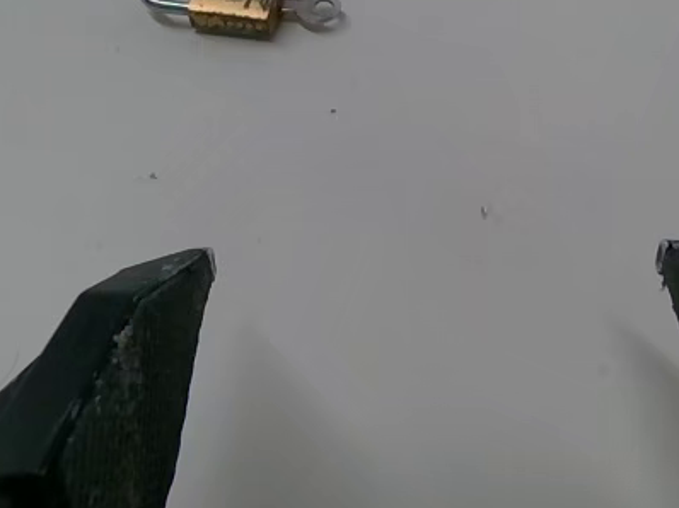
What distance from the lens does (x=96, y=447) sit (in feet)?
0.21

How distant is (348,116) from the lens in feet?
0.55

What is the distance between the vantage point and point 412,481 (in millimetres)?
110

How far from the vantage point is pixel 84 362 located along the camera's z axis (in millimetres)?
67

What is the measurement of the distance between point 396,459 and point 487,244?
51mm

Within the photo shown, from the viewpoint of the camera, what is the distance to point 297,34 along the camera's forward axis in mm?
183

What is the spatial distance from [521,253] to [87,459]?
0.10 meters

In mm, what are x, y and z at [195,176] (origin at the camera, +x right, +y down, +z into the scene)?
(-33, -18, 157)

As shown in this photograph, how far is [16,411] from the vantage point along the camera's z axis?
0.208 ft

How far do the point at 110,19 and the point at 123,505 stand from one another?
0.15 meters

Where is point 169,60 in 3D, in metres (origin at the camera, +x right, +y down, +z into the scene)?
(-0.045, -0.052, 0.179)

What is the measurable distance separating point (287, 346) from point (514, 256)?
0.165ft

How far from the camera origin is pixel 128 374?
0.236 feet

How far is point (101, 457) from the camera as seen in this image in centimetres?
6.7

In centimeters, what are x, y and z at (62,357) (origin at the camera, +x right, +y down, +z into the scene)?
(-2.7, 1.0, 6.8)

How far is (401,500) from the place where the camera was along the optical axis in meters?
0.11
